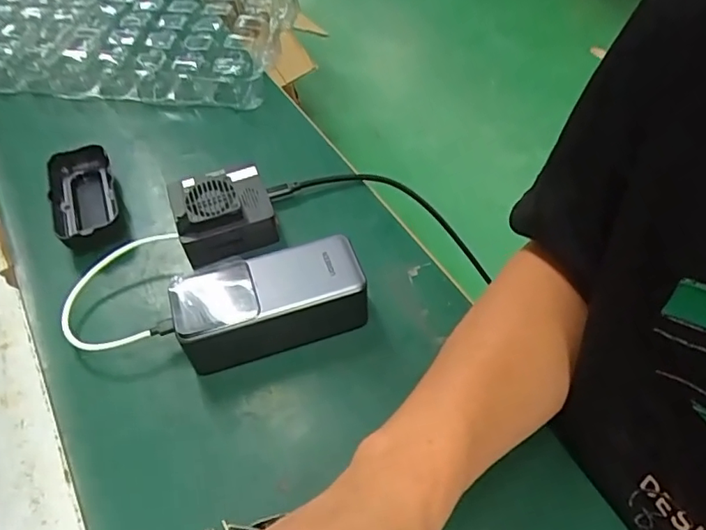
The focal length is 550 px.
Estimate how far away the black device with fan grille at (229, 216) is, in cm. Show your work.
Opposite edges: (177, 229), (270, 199)
Real size ~ 8.1 cm
Size in pixels = sqrt((270 - 177)**2 + (229 - 199)**2) = 98 px
Depth = focal length * real size / size in pixels = 550 * 8.1 / 98 = 45.5 cm
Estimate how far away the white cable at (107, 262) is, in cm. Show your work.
Opposite edges: (176, 233), (72, 346)
Real size ~ 11.5 cm
Size in pixels = sqrt((176 - 72)**2 + (346 - 233)**2) = 154 px
Depth = focal length * real size / size in pixels = 550 * 11.5 / 154 = 41.1 cm
